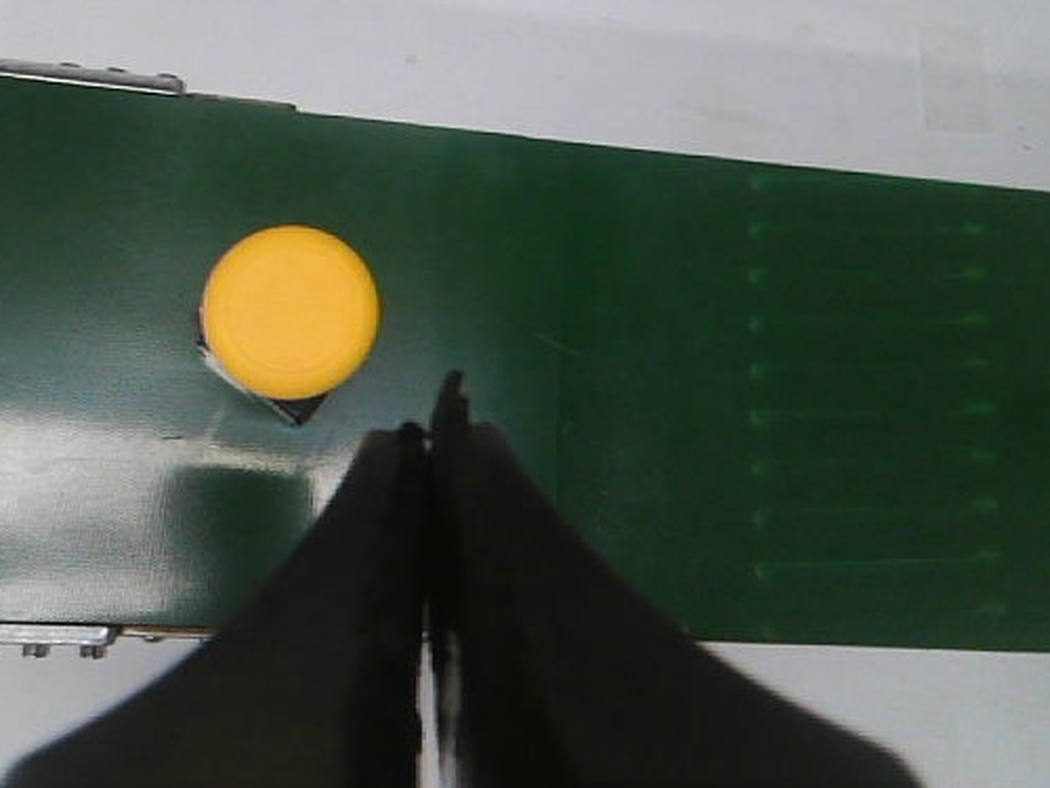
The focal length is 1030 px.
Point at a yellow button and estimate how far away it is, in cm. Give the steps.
Position in the image: (288, 297)
Edge pixels: (228, 374), (352, 250)
Size in pixels = √((352 - 228)² + (374 - 250)²) = 175 px
Real size ≈ 3.4 cm
Distance = focal length · real size / size in pixels = 1030 · 3.4 / 175 = 20.0 cm
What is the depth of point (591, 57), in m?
0.403
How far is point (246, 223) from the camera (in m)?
0.302
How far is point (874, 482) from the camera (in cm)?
31.6
